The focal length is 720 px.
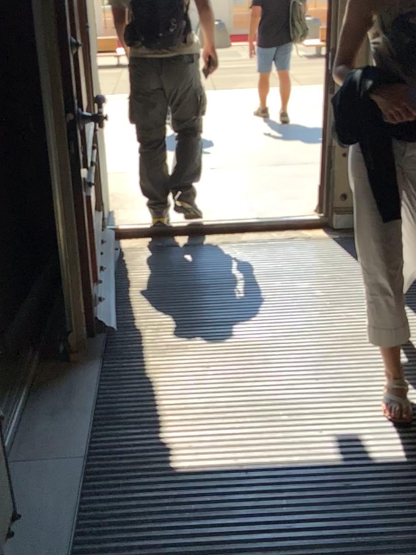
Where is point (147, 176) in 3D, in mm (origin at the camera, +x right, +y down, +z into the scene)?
(-358, -599, 4237)

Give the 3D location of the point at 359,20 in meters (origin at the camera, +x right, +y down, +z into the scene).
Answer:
(0.49, -0.83, 2.30)

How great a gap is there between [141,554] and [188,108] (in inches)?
107

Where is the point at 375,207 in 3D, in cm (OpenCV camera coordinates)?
(58, -24, 250)

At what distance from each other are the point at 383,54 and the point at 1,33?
2.00 meters

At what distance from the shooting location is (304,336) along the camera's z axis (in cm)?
305

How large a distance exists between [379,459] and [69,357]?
1357 millimetres

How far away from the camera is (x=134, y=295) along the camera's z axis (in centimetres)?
357

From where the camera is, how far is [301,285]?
11.6 ft

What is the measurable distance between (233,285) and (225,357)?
652 millimetres

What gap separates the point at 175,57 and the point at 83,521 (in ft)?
8.52

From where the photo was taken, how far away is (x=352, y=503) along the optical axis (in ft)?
6.95

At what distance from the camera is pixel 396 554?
1935 millimetres

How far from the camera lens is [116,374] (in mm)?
2832

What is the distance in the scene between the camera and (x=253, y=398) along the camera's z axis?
2640 mm

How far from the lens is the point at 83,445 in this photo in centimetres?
240

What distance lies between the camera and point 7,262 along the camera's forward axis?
3384 mm
